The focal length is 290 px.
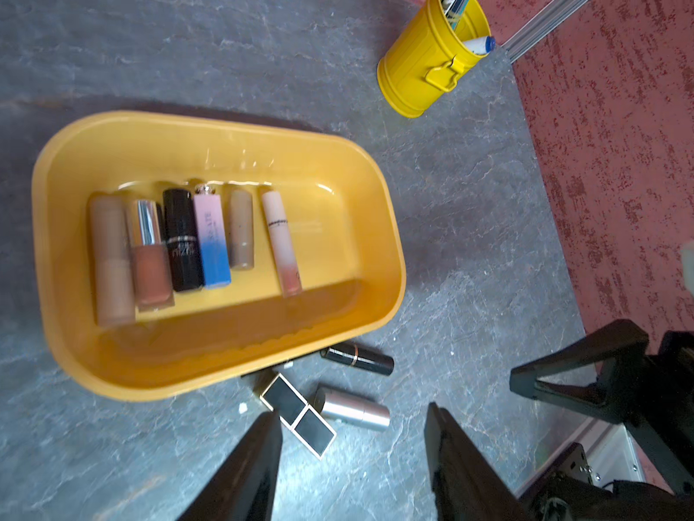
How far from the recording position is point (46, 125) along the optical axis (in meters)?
0.217

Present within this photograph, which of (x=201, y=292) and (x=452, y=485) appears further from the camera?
(x=201, y=292)

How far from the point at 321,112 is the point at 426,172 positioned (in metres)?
0.170

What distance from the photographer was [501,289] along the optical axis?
1.507 ft

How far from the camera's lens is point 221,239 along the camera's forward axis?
9.41 inches

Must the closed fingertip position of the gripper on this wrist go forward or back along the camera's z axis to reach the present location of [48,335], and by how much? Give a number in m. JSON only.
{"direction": "forward", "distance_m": 0.052}

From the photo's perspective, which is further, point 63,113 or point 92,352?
point 63,113

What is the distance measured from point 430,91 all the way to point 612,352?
331mm

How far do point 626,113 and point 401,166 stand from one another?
498 millimetres

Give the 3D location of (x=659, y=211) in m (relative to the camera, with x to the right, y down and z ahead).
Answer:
(0.567, -0.083, 0.515)

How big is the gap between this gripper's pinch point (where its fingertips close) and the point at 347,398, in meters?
0.192

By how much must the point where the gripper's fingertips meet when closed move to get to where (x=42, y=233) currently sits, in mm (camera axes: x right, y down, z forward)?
(-159, -63, 58)

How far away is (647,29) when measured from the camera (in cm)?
50.2

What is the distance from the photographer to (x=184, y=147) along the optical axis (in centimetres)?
21.9

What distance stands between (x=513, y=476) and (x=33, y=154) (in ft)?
1.932

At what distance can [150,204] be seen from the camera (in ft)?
0.720

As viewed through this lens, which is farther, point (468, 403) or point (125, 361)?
point (468, 403)

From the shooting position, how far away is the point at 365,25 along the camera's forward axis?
1.370ft

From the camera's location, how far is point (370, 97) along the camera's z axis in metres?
0.393

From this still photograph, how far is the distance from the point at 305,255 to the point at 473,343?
10.44 inches

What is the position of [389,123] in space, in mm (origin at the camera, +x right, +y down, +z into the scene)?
(59, -177, 402)

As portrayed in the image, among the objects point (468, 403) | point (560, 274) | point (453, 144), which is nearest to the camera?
point (468, 403)

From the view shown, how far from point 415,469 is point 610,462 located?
469 millimetres

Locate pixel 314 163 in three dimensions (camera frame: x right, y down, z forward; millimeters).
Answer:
(-31, -88, 284)

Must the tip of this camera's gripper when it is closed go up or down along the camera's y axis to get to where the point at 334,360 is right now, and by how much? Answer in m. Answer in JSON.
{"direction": "down", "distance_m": 0.039}

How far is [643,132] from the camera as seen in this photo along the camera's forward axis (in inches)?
20.53

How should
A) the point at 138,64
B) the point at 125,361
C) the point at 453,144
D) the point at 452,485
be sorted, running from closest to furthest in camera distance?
the point at 452,485, the point at 125,361, the point at 138,64, the point at 453,144
